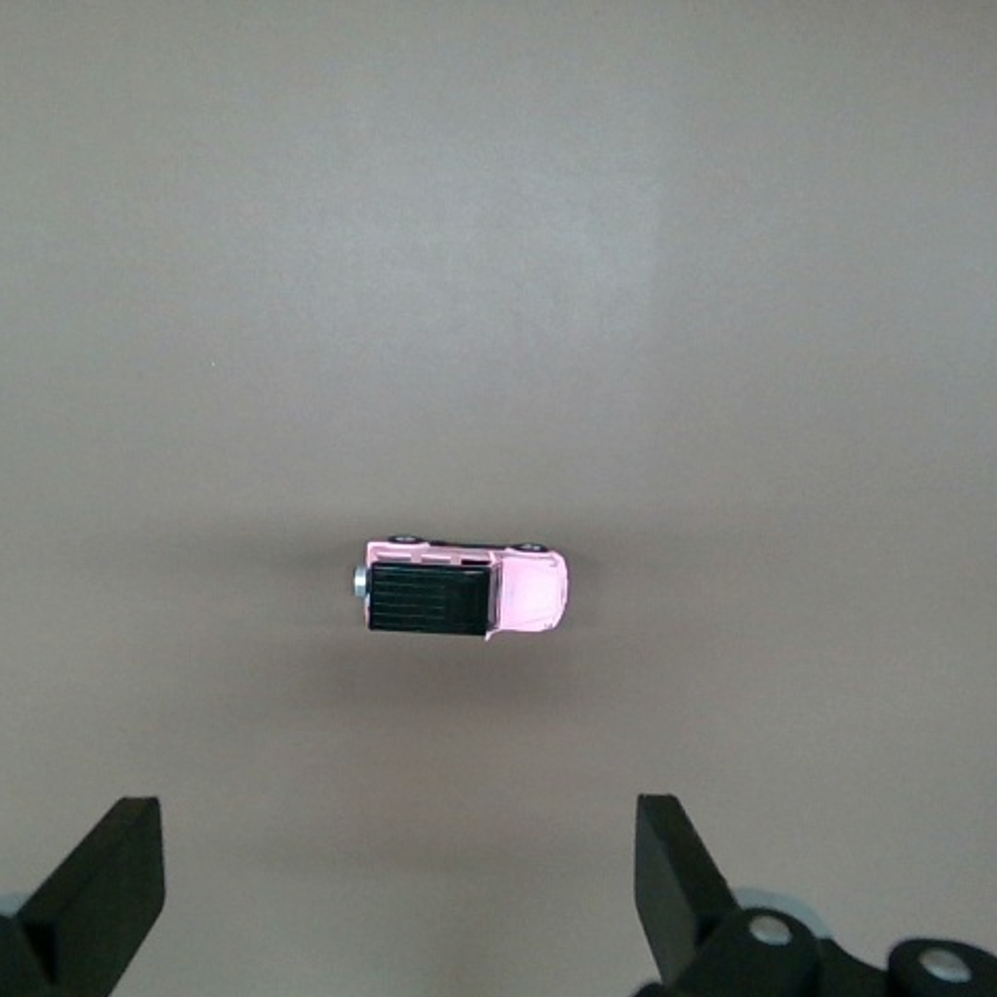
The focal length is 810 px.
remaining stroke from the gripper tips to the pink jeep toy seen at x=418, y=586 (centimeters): 30.3
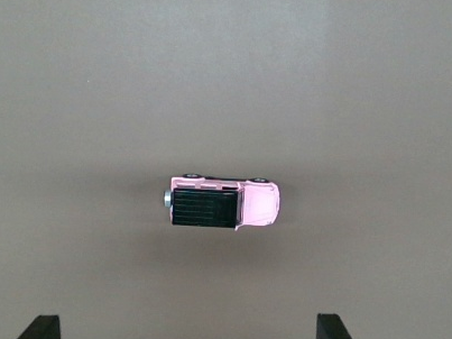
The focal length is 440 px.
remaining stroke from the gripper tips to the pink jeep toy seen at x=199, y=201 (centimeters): 30.3
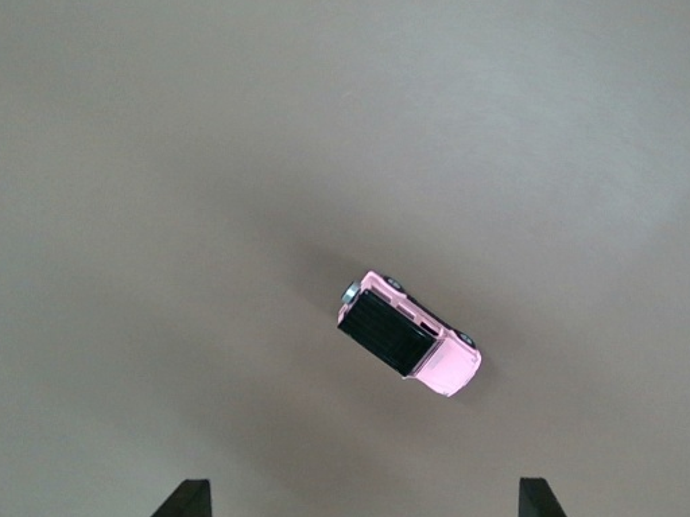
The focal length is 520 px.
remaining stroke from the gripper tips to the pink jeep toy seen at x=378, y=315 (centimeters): 25.2
